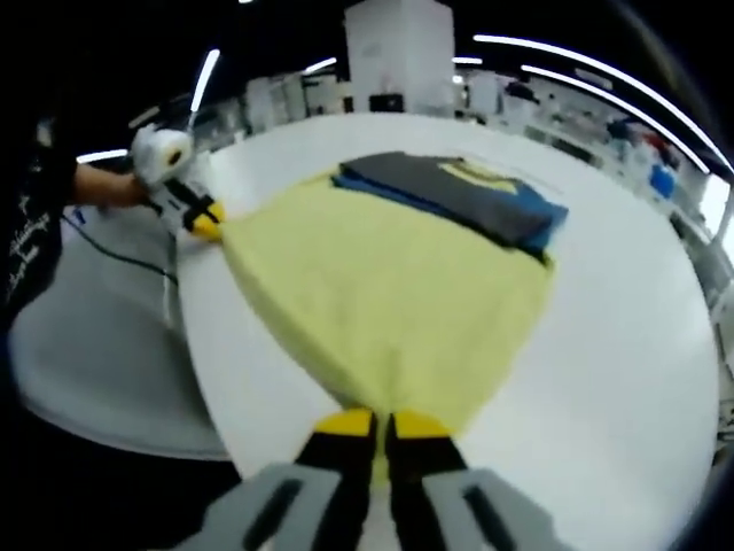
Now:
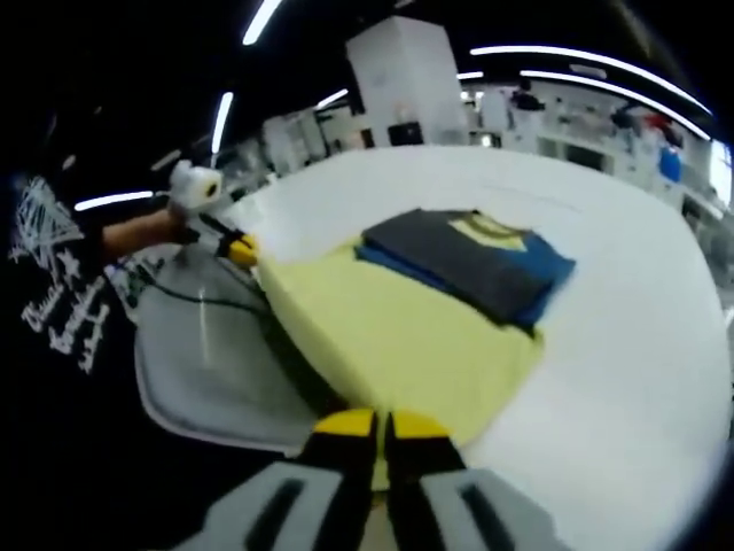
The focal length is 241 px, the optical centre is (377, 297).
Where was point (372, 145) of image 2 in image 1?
[351, 110]
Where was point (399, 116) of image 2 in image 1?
[384, 87]
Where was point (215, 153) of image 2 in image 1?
[194, 111]
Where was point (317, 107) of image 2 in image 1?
[304, 72]
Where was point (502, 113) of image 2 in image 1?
[493, 97]
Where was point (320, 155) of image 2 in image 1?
[300, 118]
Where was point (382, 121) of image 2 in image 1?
[365, 89]
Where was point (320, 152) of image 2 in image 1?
[301, 115]
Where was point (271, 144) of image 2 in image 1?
[252, 105]
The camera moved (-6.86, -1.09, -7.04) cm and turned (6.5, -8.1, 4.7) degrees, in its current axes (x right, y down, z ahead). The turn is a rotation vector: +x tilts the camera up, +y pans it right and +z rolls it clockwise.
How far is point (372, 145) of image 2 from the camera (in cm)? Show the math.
In image 1: (351, 110)
Lens distortion: too large to triangulate
Depth ≈ 305.2 cm
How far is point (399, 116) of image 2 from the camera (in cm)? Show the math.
In image 1: (384, 87)
Lens distortion: too large to triangulate
Depth ≈ 232.7 cm
